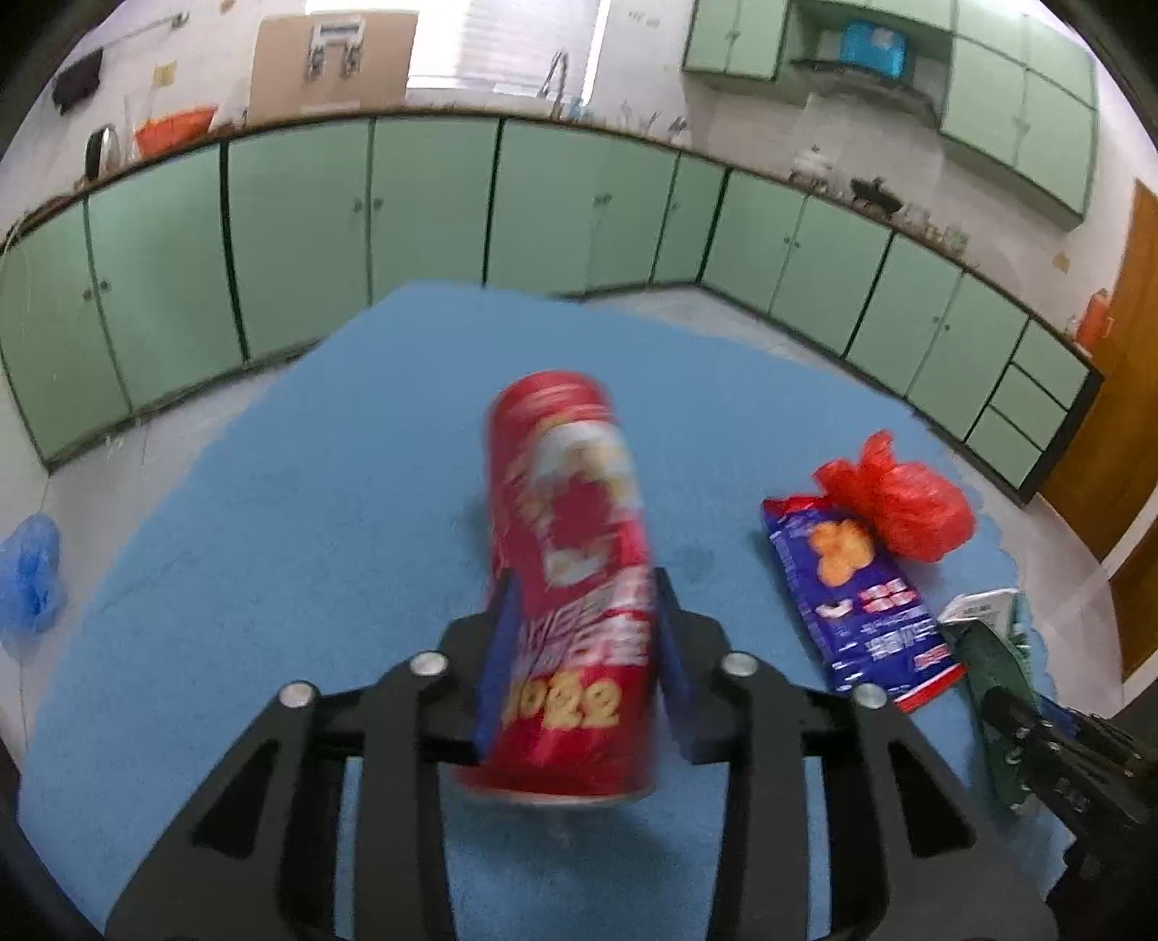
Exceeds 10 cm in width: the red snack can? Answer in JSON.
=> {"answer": false}
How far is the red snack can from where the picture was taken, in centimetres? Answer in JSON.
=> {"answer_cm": 11.3}
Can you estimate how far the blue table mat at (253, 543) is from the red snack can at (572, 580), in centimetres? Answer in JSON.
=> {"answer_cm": 15.6}
